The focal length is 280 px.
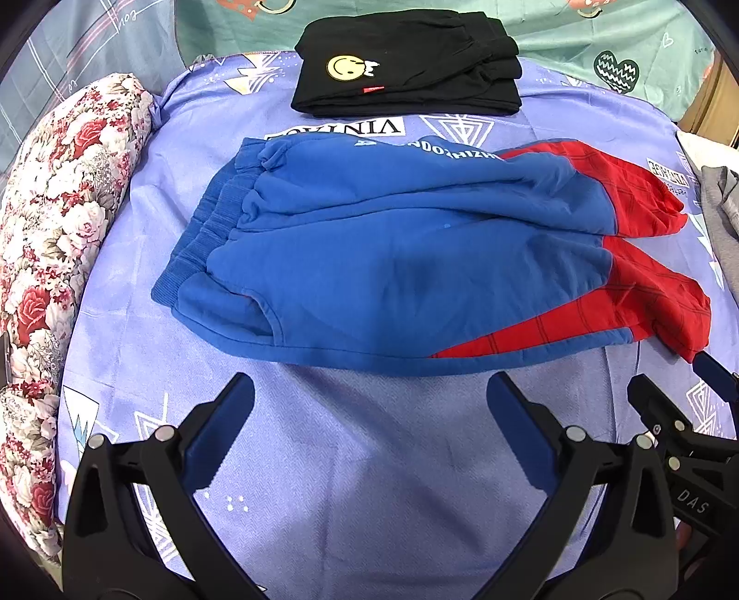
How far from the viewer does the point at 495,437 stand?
0.573 feet

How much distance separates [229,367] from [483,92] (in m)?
0.396

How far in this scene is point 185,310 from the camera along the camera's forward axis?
0.216 metres

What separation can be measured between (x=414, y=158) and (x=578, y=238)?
17.6 cm

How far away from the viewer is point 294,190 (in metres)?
0.241

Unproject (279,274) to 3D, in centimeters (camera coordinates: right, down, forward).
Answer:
(-7.1, -1.7, 21.7)

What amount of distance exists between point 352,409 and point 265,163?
9.45 inches

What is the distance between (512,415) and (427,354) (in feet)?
0.377

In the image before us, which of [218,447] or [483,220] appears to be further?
[483,220]

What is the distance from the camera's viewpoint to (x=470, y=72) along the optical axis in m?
0.243

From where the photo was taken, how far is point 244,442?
0.190 m

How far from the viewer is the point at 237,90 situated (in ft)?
1.131

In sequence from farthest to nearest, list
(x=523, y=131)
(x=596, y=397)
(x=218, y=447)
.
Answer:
1. (x=523, y=131)
2. (x=596, y=397)
3. (x=218, y=447)

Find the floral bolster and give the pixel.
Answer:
(51, 259)

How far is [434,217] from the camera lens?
22.2cm

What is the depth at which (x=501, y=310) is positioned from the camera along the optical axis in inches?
7.98

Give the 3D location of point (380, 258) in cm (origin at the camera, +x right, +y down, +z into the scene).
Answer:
(0.8, -2.8, 21.2)

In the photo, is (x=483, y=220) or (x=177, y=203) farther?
(x=177, y=203)
